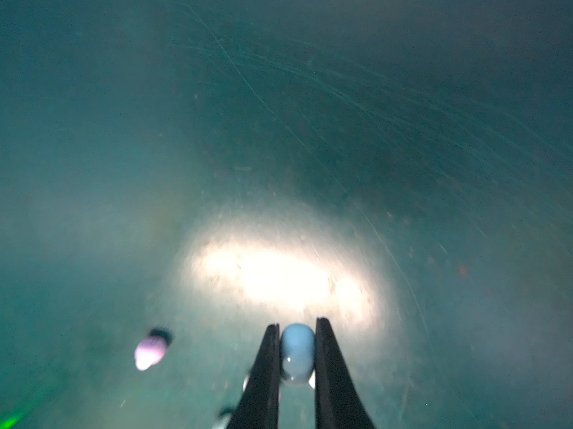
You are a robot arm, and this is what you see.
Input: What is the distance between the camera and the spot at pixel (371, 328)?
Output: 0.167 m
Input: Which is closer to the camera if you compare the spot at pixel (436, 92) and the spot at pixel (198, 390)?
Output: the spot at pixel (436, 92)
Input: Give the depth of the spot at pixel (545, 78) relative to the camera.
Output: 0.116 m
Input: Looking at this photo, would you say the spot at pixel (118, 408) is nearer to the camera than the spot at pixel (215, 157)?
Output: no
